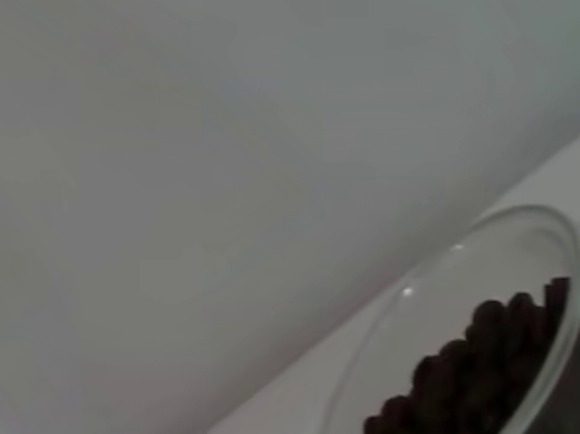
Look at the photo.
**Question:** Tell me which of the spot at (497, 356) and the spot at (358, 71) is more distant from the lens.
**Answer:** The spot at (358, 71)

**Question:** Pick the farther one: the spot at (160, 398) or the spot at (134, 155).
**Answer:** The spot at (160, 398)

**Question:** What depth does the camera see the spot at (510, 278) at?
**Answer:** 280 millimeters

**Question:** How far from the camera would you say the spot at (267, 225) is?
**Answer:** 483 millimeters

